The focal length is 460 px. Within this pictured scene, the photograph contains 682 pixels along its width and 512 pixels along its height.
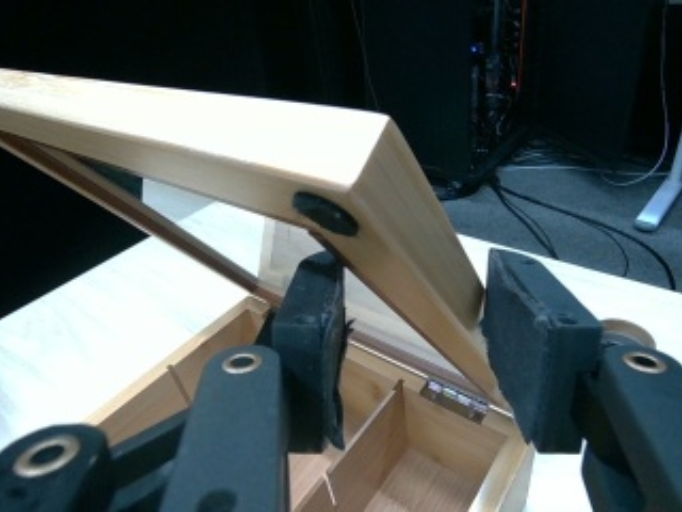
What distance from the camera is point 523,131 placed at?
206.0cm

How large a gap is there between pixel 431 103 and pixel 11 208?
1.302 metres

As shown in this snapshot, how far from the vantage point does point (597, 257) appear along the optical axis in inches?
55.51

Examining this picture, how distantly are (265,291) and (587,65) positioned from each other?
1.874 meters

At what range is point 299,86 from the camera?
5.284 ft

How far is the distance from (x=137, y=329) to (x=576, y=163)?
6.440ft

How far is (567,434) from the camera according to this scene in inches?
2.90

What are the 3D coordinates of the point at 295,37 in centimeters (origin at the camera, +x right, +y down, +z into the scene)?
(-14.9, -72.0, 153.7)

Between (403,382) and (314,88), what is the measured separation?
1.502 meters

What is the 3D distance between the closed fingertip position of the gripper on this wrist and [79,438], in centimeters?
7.4

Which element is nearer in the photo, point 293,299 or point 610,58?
point 293,299

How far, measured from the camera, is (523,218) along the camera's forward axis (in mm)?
1643

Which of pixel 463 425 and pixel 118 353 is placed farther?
pixel 118 353

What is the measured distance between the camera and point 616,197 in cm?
166.2

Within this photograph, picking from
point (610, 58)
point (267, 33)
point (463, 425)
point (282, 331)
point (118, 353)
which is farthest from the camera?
point (610, 58)

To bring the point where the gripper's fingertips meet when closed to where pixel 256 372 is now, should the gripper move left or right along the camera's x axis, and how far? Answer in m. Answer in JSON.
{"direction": "left", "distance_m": 0.029}

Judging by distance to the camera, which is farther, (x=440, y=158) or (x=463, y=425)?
(x=440, y=158)

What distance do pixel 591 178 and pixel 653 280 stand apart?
2.163 ft

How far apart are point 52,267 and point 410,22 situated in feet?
4.209

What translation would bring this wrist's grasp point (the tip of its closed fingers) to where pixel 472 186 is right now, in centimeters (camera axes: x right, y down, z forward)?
(51.0, -28.4, 171.4)

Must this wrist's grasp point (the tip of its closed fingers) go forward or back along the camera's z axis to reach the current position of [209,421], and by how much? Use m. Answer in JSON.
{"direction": "back", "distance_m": 0.054}

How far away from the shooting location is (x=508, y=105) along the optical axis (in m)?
1.976

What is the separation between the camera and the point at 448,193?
1841mm

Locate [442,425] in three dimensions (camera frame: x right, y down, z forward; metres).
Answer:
(0.060, 0.100, 0.270)

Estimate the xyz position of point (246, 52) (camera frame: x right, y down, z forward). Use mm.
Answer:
(-284, -615, 1420)

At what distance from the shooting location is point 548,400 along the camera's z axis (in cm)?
7.2

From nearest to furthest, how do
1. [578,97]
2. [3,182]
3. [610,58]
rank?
[3,182]
[610,58]
[578,97]
